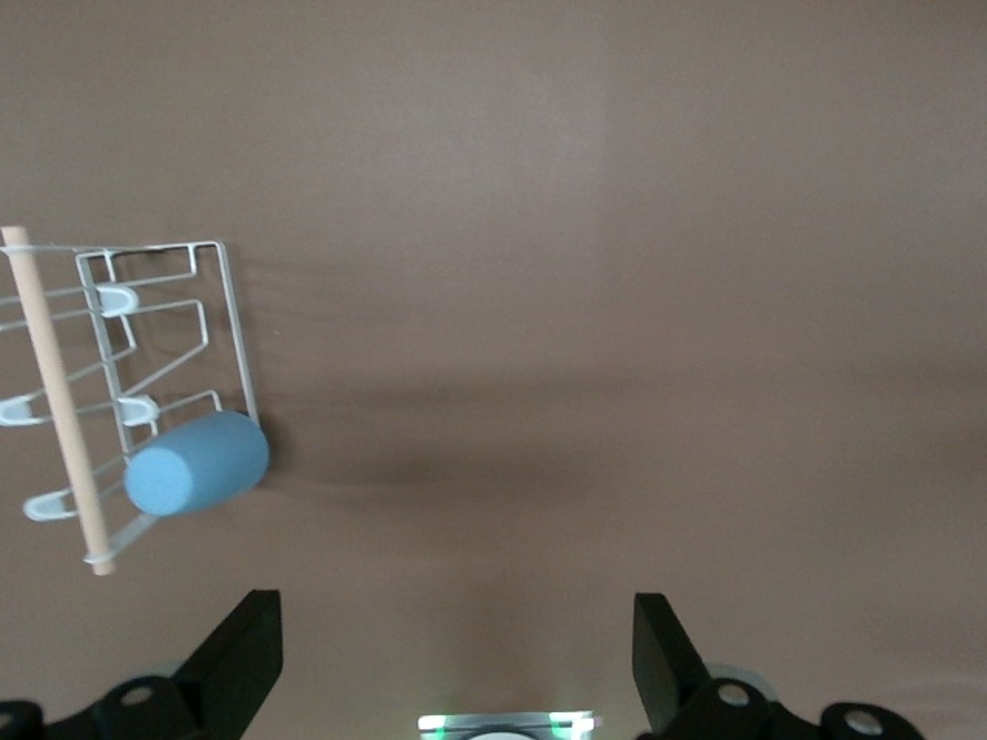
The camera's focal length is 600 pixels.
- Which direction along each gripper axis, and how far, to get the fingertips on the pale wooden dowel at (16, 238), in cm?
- 30.2 centimeters to the left, then 13.2 centimeters up, then 23.1 centimeters forward
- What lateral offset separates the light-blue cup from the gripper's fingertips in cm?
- 22.4 centimeters to the left
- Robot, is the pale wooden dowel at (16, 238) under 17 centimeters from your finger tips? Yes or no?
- no
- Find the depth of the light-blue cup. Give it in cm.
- ~48.4 centimeters
